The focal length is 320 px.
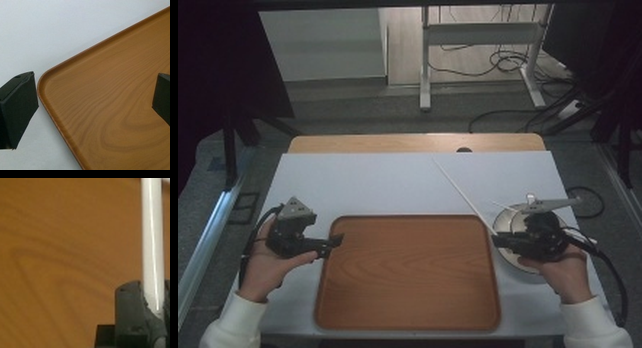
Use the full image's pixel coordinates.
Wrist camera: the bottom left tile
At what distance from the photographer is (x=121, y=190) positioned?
11.51 inches

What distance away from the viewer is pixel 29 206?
324mm

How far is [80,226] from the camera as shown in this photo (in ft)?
0.936

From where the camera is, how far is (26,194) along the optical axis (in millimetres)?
334

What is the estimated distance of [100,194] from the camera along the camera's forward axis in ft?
0.979

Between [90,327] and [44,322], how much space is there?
39 mm

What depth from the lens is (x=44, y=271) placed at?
27.2 centimetres

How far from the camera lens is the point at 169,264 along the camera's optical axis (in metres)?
0.233

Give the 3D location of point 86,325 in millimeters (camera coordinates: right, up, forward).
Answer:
(2, -46, 230)

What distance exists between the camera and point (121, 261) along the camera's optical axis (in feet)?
0.821

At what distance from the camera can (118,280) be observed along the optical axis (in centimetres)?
24.2

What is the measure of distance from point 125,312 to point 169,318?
1.2 centimetres

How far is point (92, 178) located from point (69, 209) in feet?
0.132

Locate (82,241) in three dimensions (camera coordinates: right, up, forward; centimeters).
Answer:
(-0.1, 1.8, 27.6)

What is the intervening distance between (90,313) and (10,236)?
0.398 ft

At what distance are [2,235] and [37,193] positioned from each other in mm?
56

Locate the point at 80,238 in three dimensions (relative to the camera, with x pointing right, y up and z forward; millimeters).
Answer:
(-3, 21, 278)
